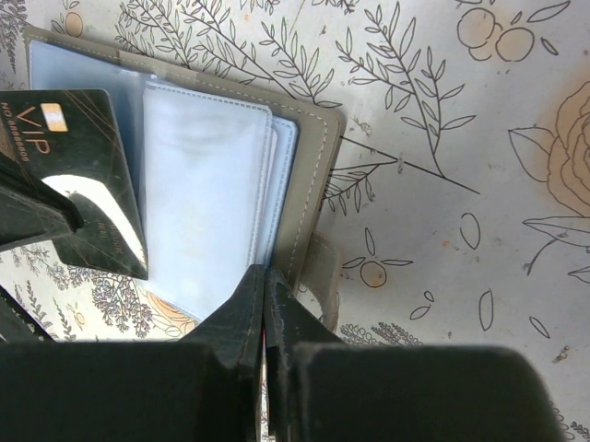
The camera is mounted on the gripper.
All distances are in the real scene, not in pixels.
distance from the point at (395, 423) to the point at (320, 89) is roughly 11.5 cm
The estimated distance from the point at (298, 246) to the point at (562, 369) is 8.5 cm.
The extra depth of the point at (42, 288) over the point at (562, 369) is 12.9 cm.
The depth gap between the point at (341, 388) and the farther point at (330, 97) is 9.7 cm.
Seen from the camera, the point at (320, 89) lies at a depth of 12.9 cm.
